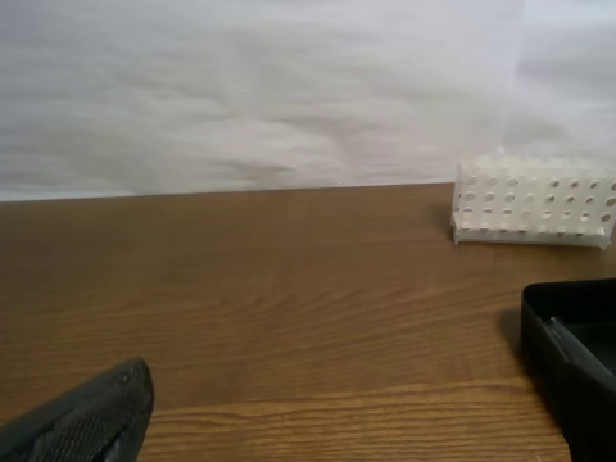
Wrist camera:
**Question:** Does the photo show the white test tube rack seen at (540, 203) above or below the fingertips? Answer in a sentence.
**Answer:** In the photo, the white test tube rack seen at (540, 203) is above the fingertips.

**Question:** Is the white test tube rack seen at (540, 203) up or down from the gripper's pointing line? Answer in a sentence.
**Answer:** To aim directly at the white test tube rack seen at (540, 203), the end effector must shift, in its own frame, down.

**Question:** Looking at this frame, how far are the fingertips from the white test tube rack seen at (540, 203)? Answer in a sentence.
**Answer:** The gap from the gripper tips to the white test tube rack seen at (540, 203) is around 17.5 inches.

